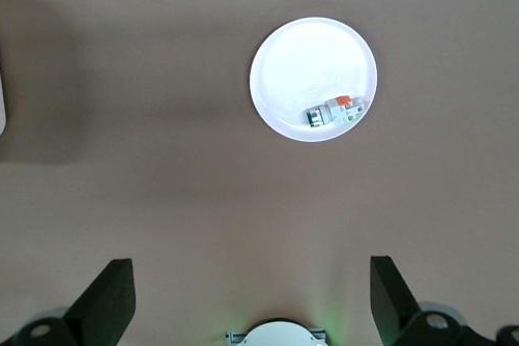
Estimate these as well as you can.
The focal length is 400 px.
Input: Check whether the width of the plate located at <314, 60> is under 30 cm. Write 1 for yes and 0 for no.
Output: 1
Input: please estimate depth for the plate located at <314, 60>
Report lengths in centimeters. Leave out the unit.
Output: 58.5
